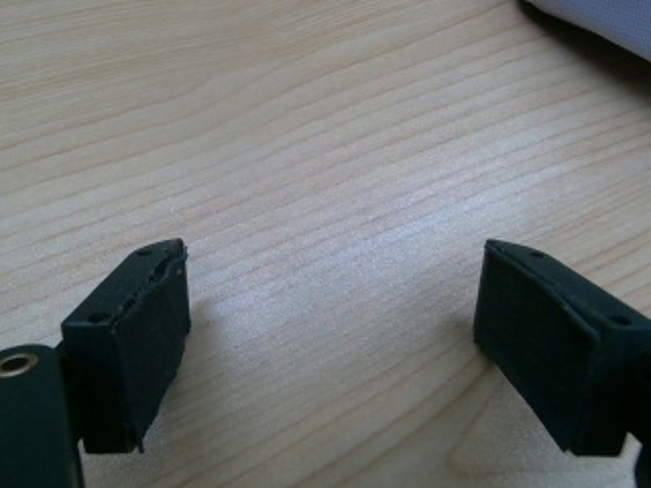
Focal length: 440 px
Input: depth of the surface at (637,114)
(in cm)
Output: 15.1 centimetres
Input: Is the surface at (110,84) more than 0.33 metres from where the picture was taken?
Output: no
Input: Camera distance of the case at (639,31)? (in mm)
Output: 145 millimetres
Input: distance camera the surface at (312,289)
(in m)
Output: 0.114 metres
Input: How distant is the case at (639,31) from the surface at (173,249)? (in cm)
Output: 15.5 centimetres
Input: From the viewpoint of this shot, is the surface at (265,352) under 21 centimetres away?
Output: yes
